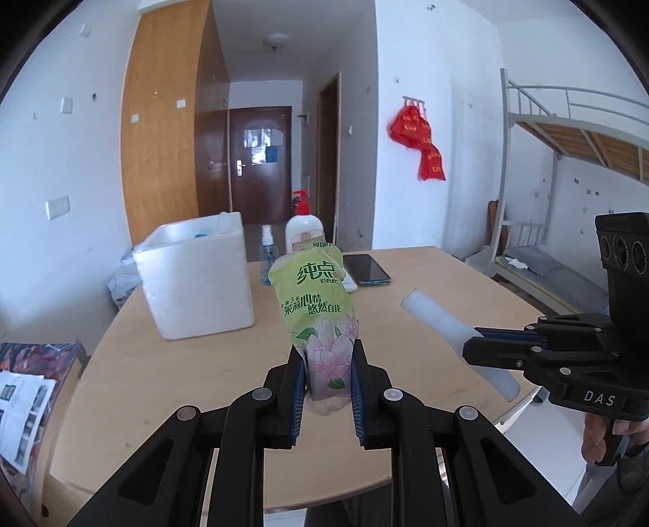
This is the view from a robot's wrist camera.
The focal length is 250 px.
Query: closer one? the green tissue pack @ <319, 308> / the spot at pixel <310, 101>
Answer in JSON.
Result: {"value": "green tissue pack @ <319, 308>"}
Query: Distance from camera to the spot at pixel <427, 298>: does it exceed 20 cm? Answer in JSON.
Result: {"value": false}
Query: Need the closer of the spot at pixel <437, 227> and the spot at pixel <319, 106> to the camera. Answer in JSON.
Result: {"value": "spot at pixel <437, 227>"}
Query: For my depth test, please say which of the spot at pixel <267, 78> and the spot at pixel <323, 70> is the farther object. Answer in JSON.
Result: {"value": "spot at pixel <267, 78>"}
Query: distance camera the spot at pixel <212, 202>
[centimetres] Answer in JSON.
Result: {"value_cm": 209}
Query: Between the spot at pixel <310, 101> and the spot at pixel <323, 70>, what's the distance? [centimetres] Answer in JSON.
Result: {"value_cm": 66}
